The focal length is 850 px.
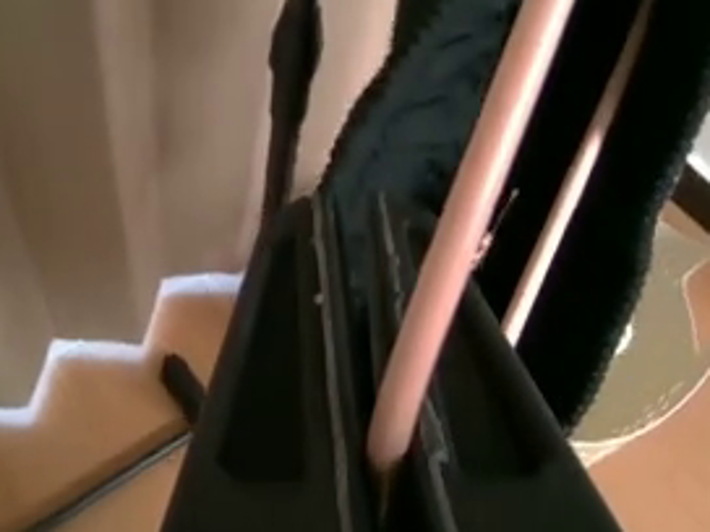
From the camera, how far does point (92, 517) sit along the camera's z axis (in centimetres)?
116.8

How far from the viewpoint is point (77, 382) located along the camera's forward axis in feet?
4.202

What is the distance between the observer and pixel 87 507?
3.857 feet

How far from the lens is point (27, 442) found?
3.981 feet

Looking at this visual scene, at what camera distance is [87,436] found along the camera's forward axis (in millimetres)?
1232

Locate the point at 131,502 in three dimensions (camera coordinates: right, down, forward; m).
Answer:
(-0.319, 0.337, 1.191)

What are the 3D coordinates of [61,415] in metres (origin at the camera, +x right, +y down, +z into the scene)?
(-0.441, 0.225, 1.245)

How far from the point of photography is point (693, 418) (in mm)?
1432

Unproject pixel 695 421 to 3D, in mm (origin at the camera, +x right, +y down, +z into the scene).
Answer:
(550, 252, 1430)

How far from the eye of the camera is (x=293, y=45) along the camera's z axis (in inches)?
21.65

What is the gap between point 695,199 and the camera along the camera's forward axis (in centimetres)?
163.0

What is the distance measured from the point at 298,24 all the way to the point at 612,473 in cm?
103.3

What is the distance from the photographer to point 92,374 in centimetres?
129.3
